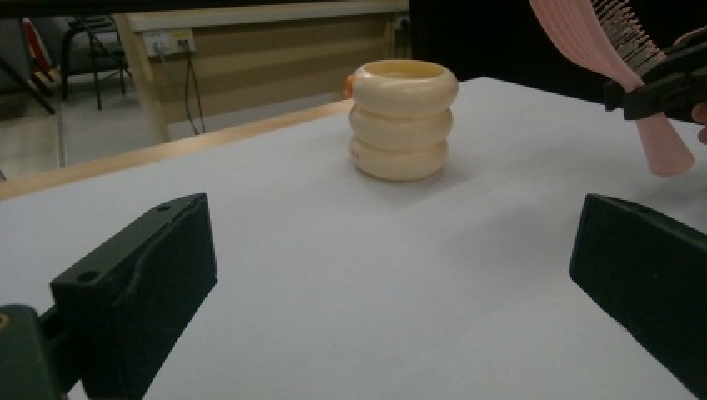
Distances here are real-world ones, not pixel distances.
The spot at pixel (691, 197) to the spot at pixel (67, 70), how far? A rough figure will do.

roughly 384 cm

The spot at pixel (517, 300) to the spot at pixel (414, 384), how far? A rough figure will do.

roughly 9 cm

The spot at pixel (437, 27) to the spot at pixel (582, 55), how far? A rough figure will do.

roughly 137 cm

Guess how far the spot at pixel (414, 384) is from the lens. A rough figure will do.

roughly 19 cm

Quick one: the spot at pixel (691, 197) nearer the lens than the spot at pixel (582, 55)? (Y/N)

N

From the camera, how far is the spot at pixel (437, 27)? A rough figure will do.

roughly 147 cm

